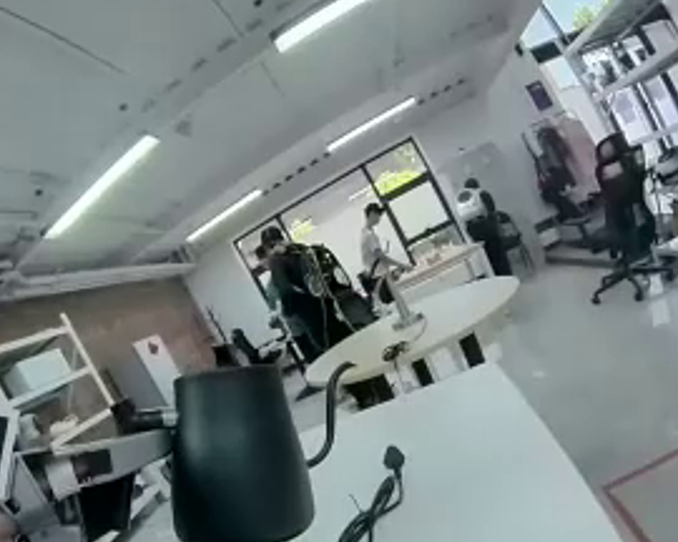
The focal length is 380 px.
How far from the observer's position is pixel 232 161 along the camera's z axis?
14.700 feet

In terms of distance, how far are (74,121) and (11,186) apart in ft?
2.38

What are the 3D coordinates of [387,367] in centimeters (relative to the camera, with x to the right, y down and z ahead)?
(16.8, 31.2, 124.5)

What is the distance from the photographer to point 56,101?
1.98 meters

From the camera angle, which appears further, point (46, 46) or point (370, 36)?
point (370, 36)

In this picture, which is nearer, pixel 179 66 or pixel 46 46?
pixel 46 46

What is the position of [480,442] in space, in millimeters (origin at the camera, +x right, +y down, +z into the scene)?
(221, 243, 528)

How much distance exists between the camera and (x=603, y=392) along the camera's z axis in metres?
1.82

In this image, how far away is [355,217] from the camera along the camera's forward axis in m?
5.69

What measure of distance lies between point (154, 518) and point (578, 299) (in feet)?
13.74

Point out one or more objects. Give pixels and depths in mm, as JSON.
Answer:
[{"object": "plug", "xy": [395, 460], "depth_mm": 527}, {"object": "kettle", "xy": [237, 455], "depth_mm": 263}]

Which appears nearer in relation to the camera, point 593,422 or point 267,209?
point 593,422

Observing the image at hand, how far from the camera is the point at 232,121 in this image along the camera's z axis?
3639 millimetres

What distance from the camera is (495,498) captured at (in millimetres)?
395

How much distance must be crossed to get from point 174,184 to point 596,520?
450.4cm

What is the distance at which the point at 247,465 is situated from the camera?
0.26m

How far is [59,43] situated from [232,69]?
121.0 cm

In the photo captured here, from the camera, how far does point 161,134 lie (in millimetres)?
2818
